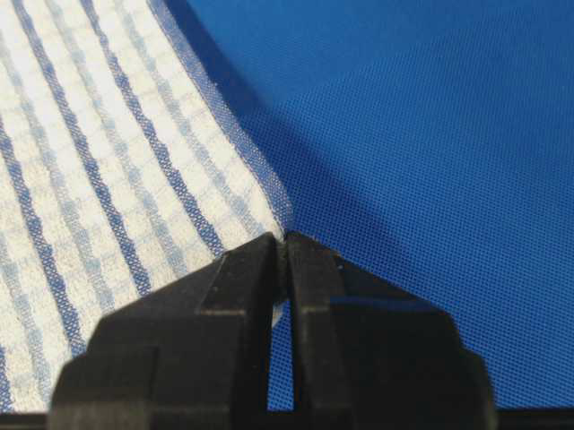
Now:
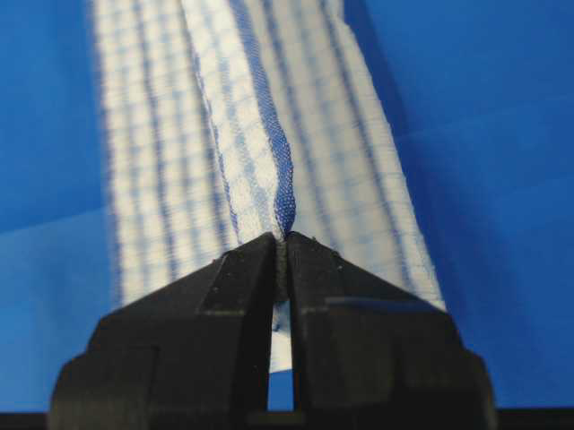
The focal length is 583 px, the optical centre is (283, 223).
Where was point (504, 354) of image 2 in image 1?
out of view
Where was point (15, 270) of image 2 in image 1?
out of view
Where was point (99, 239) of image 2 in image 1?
out of view
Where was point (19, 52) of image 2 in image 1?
out of view
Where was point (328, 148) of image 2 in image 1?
out of view
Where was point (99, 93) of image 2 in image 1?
out of view
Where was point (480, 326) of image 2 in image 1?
out of view
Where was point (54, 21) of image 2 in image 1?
out of view
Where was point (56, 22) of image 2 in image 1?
out of view
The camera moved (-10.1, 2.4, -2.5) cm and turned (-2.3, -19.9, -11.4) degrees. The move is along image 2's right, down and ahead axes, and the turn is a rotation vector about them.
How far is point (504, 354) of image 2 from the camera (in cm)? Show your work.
Same point in image 1: out of view, so can't triangulate
Depth: about 22.5 cm
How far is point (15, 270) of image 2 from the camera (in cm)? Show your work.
Same point in image 1: out of view, so can't triangulate
Depth: about 28.2 cm
